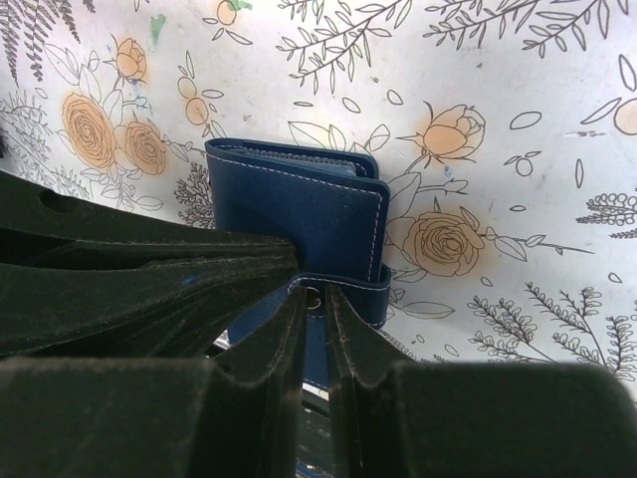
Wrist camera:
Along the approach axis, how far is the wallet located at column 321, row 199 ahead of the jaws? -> Estimated 1.8 cm.
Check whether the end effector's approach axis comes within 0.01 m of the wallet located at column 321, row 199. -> no
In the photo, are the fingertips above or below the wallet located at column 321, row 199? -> In the photo, the fingertips are below the wallet located at column 321, row 199.
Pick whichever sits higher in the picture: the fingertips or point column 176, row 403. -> In the picture, the fingertips appear higher than point column 176, row 403.
